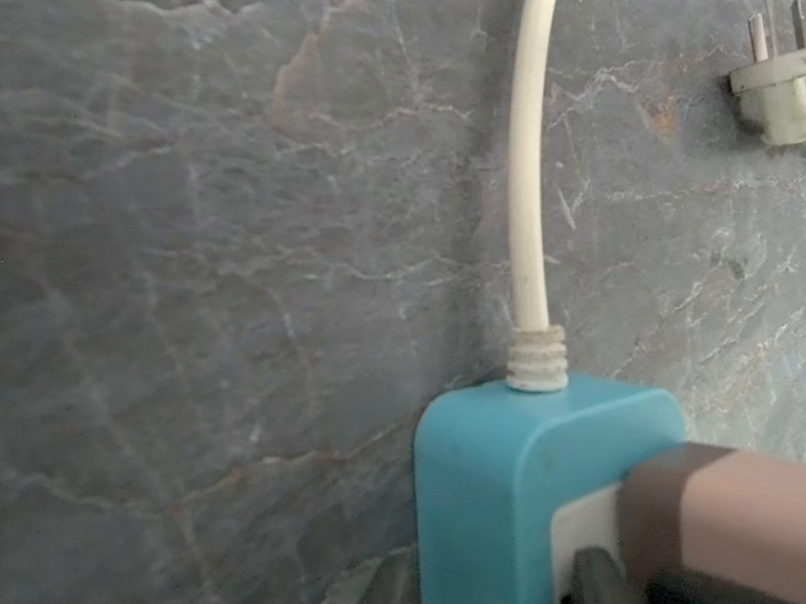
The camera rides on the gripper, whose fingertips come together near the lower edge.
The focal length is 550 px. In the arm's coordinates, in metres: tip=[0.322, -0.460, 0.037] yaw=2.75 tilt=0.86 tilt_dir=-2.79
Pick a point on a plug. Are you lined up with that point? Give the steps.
Plug: pixel (773, 84)
Where the gripper would land if lowered vertically: (477, 590)
Offset right in the image ≈ 0.129 m
Offset up in the image ≈ 0.116 m
Image right, in the arm's axes = (cos(yaw), sin(yaw)) = (cos(2.75), sin(2.75)) = (-0.924, 0.382)
Image up, in the arm's axes = (-sin(yaw), cos(yaw)) = (-0.382, -0.924)
Move = offset right * image right + offset up * image up = 0.129 * (-0.924, 0.382) + 0.116 * (-0.382, -0.924) = (-0.164, -0.058) m
New position = tip + move = (0.322, -0.460) + (-0.164, -0.058) = (0.158, -0.518) m
Length of the move = sqrt((-0.164)^2 + (-0.058)^2) = 0.174 m
Lined up (within 0.02 m)? 0.174 >= 0.02, so no
